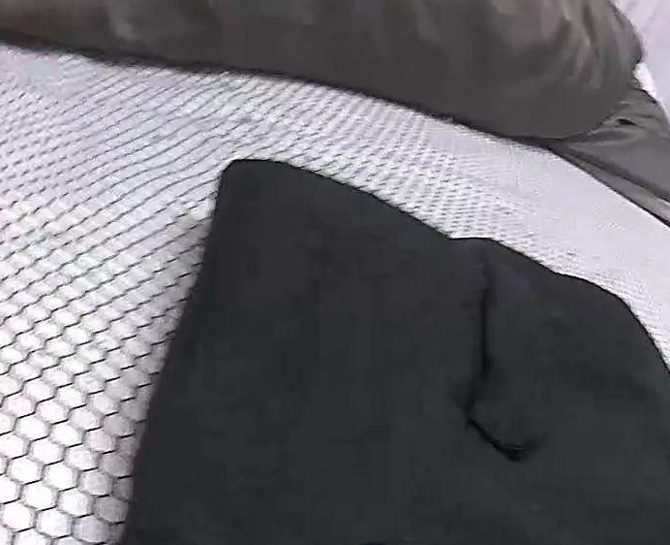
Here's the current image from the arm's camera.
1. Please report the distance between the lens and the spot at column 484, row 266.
256 millimetres
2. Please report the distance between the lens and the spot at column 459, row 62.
479 millimetres
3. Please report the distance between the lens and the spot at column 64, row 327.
186 millimetres
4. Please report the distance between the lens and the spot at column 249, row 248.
204 millimetres
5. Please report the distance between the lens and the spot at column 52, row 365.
173 millimetres
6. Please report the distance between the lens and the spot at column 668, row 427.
241 millimetres
